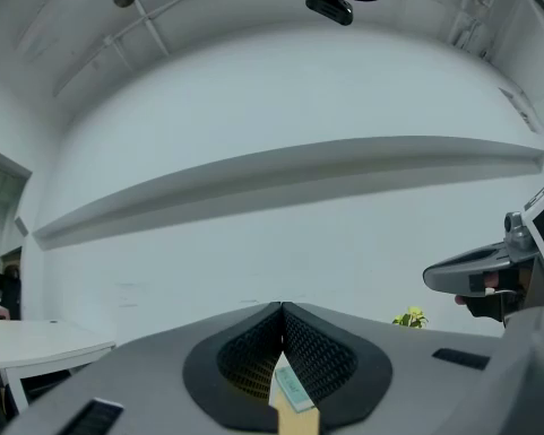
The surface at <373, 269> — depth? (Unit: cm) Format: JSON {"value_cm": 54.9}
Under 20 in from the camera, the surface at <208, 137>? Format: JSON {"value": false}
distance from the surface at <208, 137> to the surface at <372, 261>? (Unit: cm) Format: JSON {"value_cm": 80.3}
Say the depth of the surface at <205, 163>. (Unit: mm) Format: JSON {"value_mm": 597}
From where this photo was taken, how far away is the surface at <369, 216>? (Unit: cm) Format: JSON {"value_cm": 60.6}
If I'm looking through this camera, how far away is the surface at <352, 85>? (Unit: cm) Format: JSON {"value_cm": 63.7}
